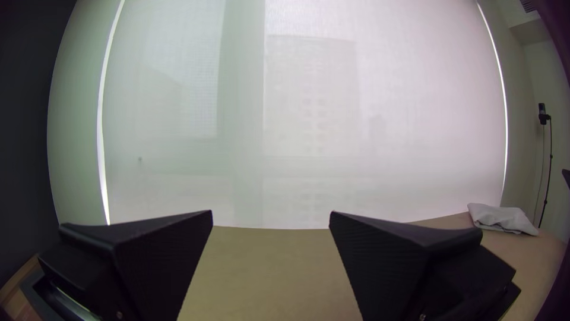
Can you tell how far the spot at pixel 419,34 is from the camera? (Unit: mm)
Roughly 495mm
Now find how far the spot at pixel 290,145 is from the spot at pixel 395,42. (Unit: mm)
Roughly 511mm
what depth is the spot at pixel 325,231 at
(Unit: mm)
Roughly 536mm
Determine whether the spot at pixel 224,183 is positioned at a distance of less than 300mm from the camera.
No
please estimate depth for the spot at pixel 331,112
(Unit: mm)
Roughly 541mm
